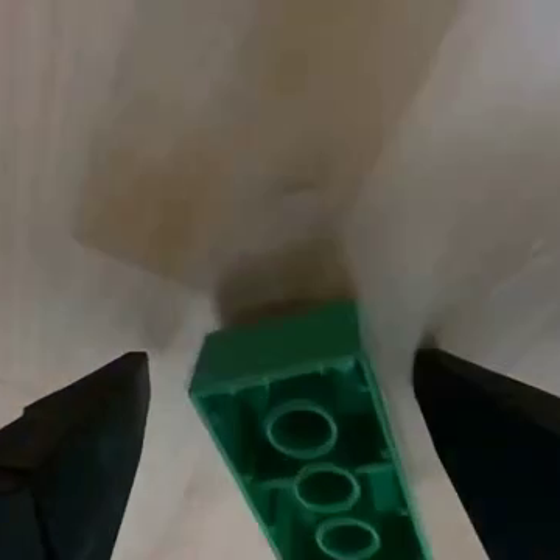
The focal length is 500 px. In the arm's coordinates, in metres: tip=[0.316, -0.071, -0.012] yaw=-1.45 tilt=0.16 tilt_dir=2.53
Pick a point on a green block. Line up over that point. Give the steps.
Green block: at (311, 436)
Going straight down, the gripper lands at: (283, 368)
Offset right in the image ≈ 0.005 m
Offset up in the image ≈ 0.001 m
Image right, in the arm's axes = (cos(yaw), sin(yaw)) = (cos(-1.45), sin(-1.45)) = (0.121, -0.993)
Image up, in the arm's axes = (-sin(yaw), cos(yaw)) = (0.993, 0.121)
Move = offset right * image right + offset up * image up = 0.005 * (0.121, -0.993) + 0.001 * (0.993, 0.121) = (0.002, -0.005) m
Target = tip + move = (0.316, -0.071) + (0.002, -0.005) = (0.318, -0.076) m
Length of the move = sqrt(0.002^2 + (-0.005)^2) = 0.005 m
Lined up before the move (within 0.02 m)? 0.005 < 0.02, so yes
